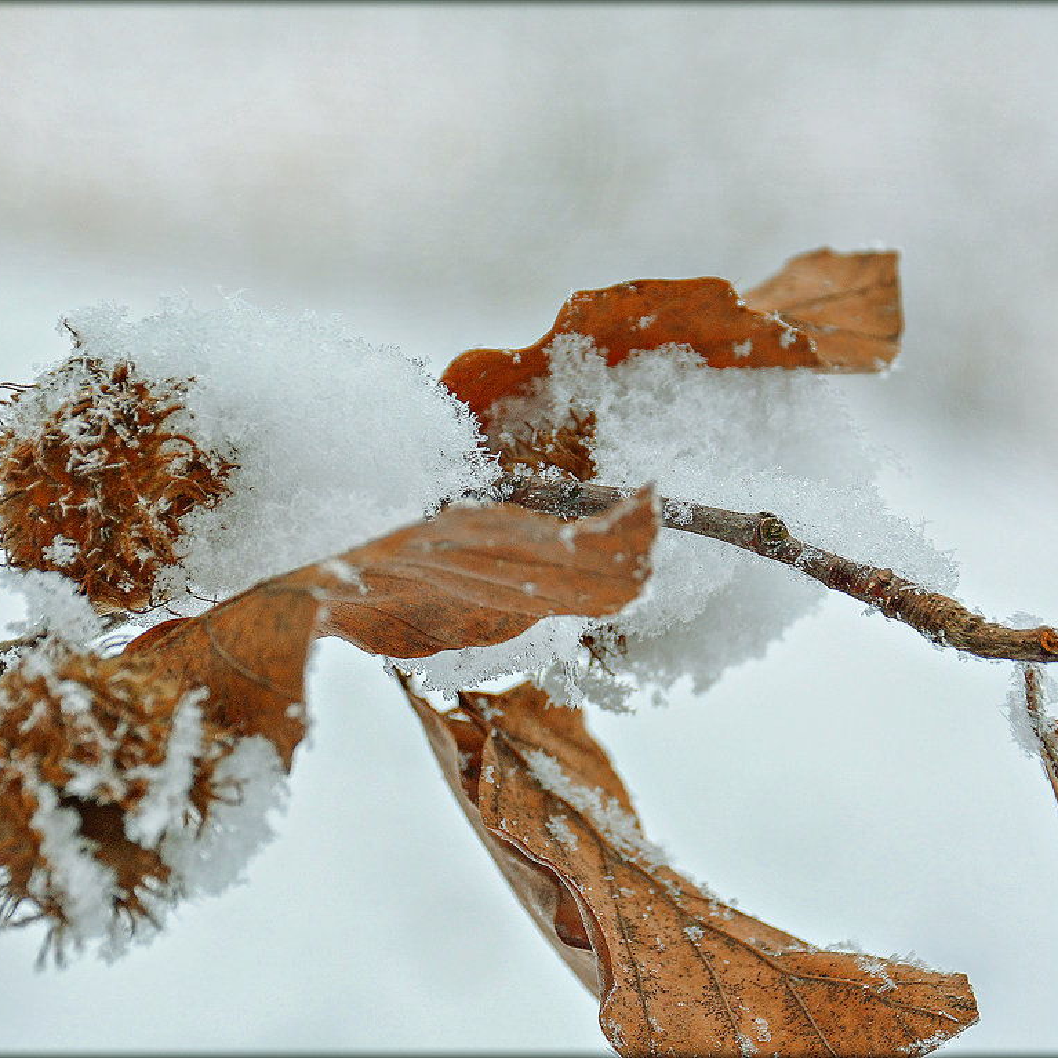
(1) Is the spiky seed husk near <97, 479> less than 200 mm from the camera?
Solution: Yep
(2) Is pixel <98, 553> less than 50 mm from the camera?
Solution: Nope
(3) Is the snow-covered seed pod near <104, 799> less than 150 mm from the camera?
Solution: Yep
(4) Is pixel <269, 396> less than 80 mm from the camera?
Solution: Nope
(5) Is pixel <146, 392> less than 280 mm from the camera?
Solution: Yep
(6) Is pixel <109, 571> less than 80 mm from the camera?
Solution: Nope
